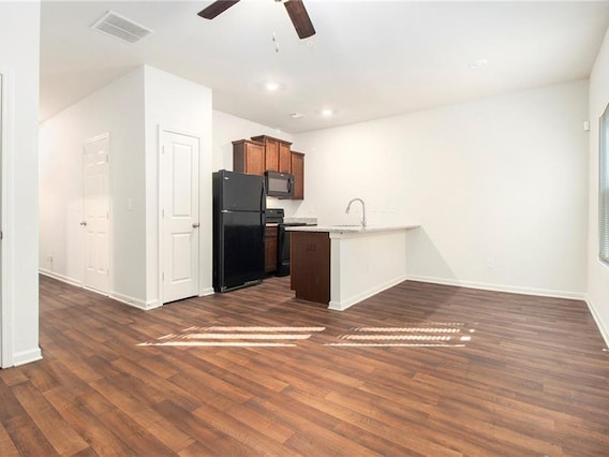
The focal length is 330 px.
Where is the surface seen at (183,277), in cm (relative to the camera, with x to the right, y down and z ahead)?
(-152, 61, 410)

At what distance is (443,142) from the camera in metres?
5.23

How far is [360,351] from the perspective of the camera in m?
2.61

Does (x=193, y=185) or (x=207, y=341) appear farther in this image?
(x=193, y=185)

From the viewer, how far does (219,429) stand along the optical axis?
1.62 meters

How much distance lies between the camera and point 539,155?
452cm

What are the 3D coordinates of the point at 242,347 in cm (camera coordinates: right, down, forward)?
(-50, 95, 265)

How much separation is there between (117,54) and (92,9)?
30.9 inches

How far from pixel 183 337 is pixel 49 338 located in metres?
1.15

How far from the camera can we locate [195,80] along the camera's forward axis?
4120 mm

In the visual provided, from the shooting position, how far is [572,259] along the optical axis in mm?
4363

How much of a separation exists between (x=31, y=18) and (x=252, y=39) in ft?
5.61

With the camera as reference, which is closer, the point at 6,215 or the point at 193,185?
the point at 6,215

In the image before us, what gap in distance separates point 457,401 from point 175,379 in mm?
1712

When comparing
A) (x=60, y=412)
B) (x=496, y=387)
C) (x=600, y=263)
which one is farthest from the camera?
(x=600, y=263)

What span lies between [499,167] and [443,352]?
10.8ft

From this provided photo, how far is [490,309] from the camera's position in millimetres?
3853

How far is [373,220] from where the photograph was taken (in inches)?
234

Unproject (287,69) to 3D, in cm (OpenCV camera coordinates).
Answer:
(-20, -183, 381)

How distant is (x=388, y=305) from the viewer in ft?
13.0

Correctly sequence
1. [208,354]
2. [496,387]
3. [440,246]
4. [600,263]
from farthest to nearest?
[440,246] → [600,263] → [208,354] → [496,387]

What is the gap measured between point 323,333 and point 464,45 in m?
3.09

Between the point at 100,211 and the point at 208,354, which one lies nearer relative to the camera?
the point at 208,354
